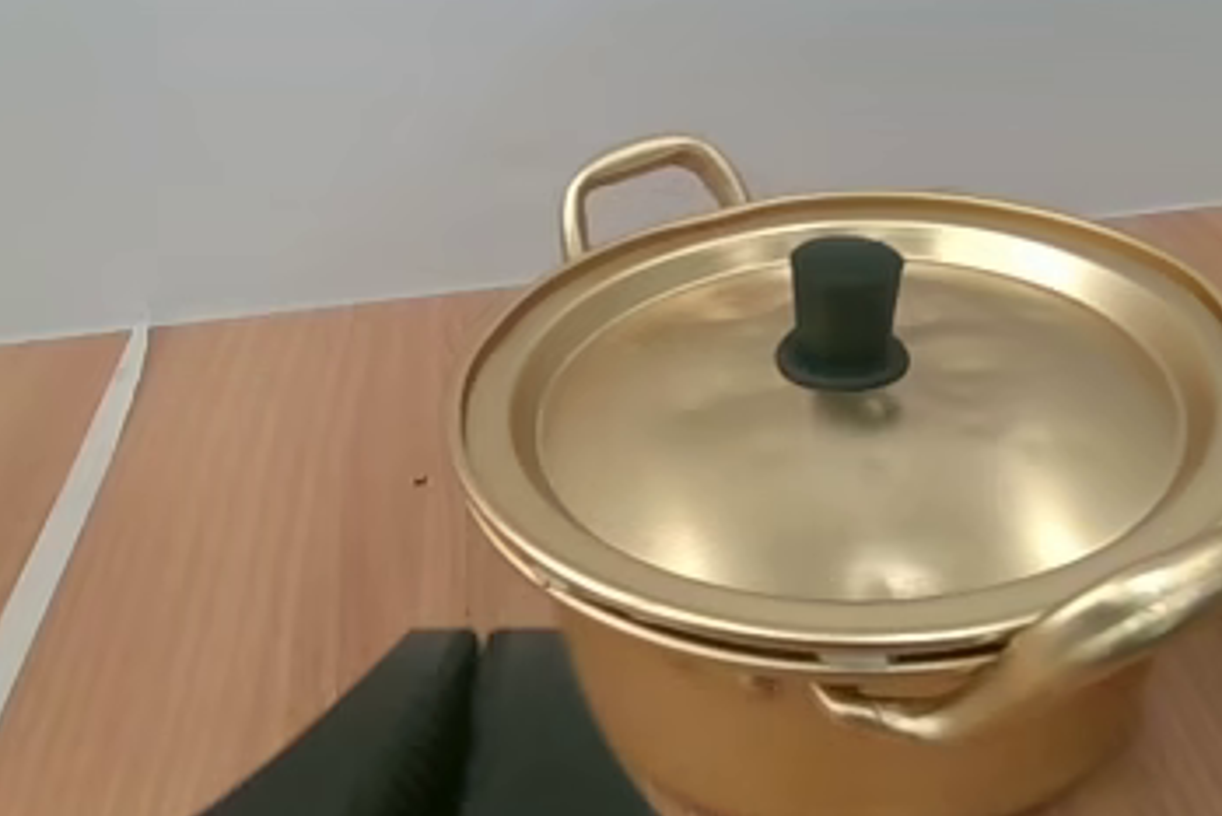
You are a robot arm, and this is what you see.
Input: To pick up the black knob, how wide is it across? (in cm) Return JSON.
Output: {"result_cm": 2.0}
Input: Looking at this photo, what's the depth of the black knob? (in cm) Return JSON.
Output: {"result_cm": 27.1}
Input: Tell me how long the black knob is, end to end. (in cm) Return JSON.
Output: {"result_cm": 3.2}
